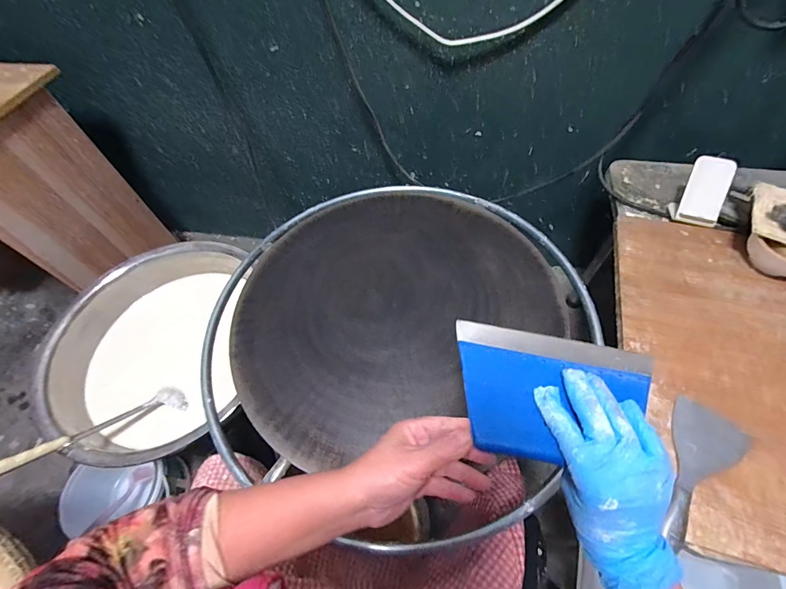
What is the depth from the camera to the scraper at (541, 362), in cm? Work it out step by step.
Opposite edges: (462, 375), (646, 408)
Real span across the view ≈ 18.0 cm
Span in the image = sqrt((646 - 462)^2 + (408 - 375)^2) = 187 px
Focal length ≈ 360 px
Depth = focal length * real span / span in the image = 360 * 18.0 / 187 = 34.7 cm
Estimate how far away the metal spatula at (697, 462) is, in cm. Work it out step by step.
Opposite edges: (742, 430), (664, 537)
Real span across the view ≈ 17.9 cm
Span in the image = sqrt((742 - 664)^2 + (537 - 430)^2) = 132 px
Depth = focal length * real span / span in the image = 360 * 17.9 / 132 = 48.8 cm
